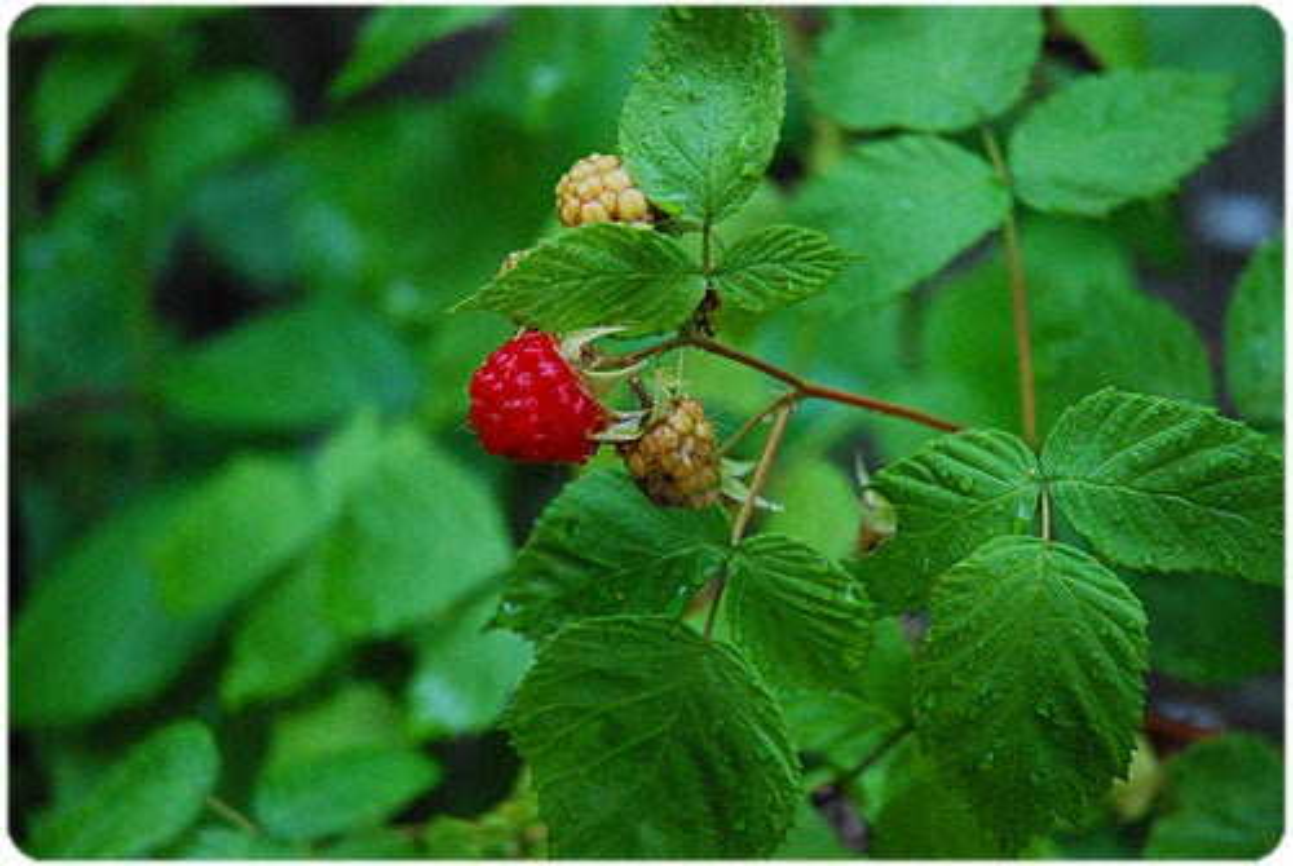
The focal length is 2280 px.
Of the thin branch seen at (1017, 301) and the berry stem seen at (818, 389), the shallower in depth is the berry stem.
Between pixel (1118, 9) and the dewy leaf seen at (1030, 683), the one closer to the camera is the dewy leaf seen at (1030, 683).
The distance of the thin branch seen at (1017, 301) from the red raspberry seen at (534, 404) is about 11.2 cm.
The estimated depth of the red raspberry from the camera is 25.5 cm.
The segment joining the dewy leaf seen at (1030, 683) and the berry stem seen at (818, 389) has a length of 4.4 cm.
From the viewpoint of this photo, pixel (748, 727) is 26.6 cm away.
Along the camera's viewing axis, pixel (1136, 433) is 26.3 cm out.
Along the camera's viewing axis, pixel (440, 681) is 44.2 cm out.
